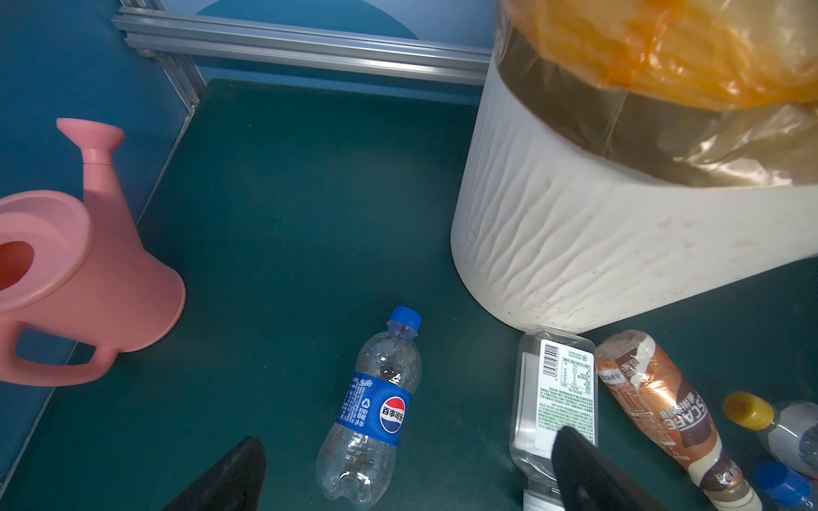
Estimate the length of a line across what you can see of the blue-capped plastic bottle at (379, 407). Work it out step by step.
Physical span: about 5.2 cm
Opposite edges: (346, 394), (405, 418)
Span in pixels = sqrt((405 - 346)^2 + (418 - 394)^2) = 64 px
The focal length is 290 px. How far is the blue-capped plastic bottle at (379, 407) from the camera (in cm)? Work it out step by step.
Depth = focal length * physical span / span in pixels = 290 * 5.2 / 64 = 23.6 cm
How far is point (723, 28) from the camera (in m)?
0.08
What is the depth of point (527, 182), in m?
0.18
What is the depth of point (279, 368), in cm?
29.2
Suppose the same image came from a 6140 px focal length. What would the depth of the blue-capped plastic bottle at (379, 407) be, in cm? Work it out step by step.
Depth = focal length * physical span / span in pixels = 6140 * 5.2 / 64 = 498.9 cm
